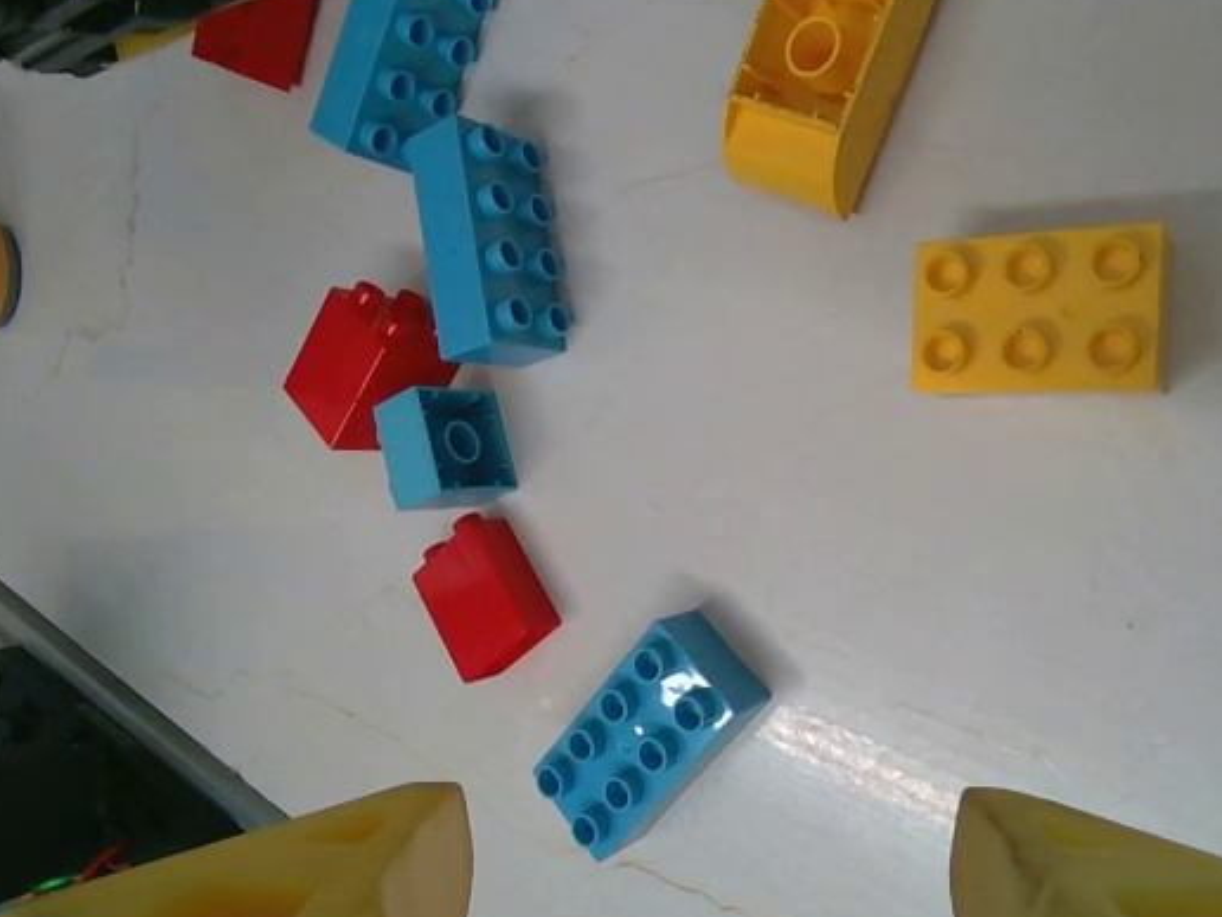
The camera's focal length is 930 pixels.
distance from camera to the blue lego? The depth of the blue lego is 0.236 metres.
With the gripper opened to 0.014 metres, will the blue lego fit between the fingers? nope
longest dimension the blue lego In the real world, the longest dimension of the blue lego is about 0.066 metres.
